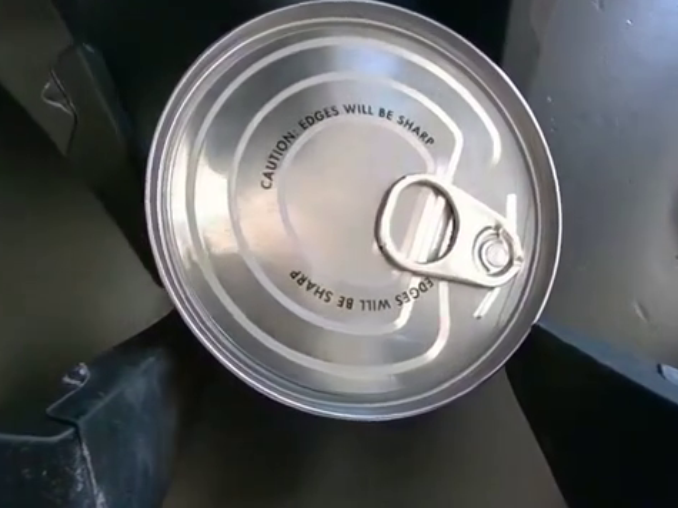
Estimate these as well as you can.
camera depth of the surface at (533, 80) ... 16 centimeters
viewer distance to the surface at (481, 22) ... 12 centimeters
the surface at (157, 430) depth estimate ... 8 centimeters
measured depth of the surface at (187, 144) ... 8 centimeters
the surface at (404, 211) z distance from camera ... 9 centimeters
